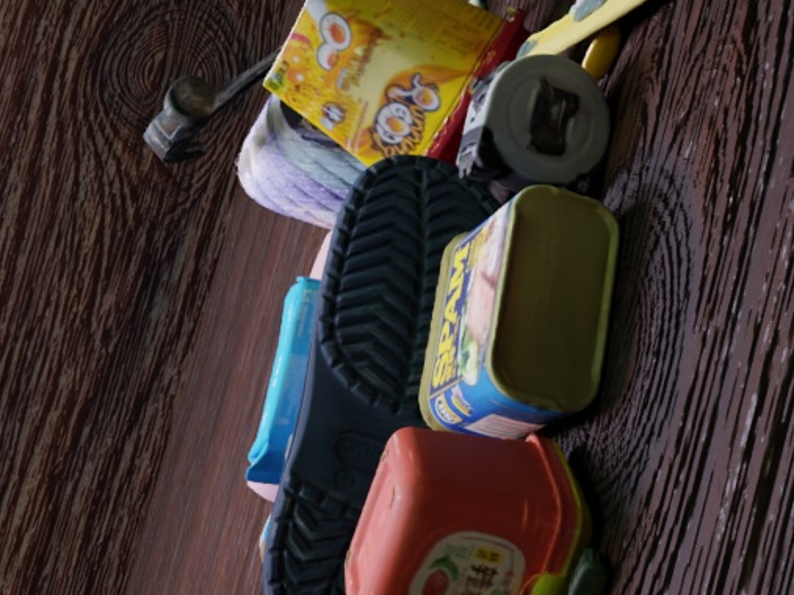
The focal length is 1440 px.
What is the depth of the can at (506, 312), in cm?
63.4
